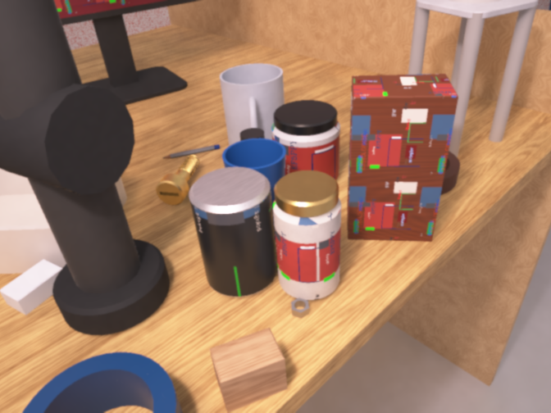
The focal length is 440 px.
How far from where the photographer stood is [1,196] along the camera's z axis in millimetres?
616

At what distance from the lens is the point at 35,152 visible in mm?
298

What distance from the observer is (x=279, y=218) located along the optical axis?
37.9cm

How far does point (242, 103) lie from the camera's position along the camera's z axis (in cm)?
61.3

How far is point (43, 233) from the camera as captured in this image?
452mm

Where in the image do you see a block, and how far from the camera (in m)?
[31,287], 0.435 m

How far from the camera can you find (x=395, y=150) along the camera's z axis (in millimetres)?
425

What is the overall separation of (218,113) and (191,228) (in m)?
0.34

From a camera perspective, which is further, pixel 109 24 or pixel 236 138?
pixel 109 24

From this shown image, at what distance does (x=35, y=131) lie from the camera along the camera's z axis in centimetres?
29.4

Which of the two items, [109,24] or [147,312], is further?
[109,24]

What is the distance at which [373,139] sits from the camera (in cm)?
42.1

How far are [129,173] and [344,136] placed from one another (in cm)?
33.6

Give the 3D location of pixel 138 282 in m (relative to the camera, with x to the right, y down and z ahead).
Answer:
(-0.127, 0.071, 0.412)

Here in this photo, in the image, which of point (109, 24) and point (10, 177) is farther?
point (109, 24)

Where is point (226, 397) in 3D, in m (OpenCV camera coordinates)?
(-0.036, 0.141, 0.326)

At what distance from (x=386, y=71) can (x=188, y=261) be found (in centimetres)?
63.8

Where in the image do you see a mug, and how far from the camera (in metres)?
(251, 97), 0.597 metres

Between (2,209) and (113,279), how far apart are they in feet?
0.96

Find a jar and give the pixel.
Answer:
(307,233)

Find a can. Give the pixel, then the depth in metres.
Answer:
(235,230), 0.383 metres
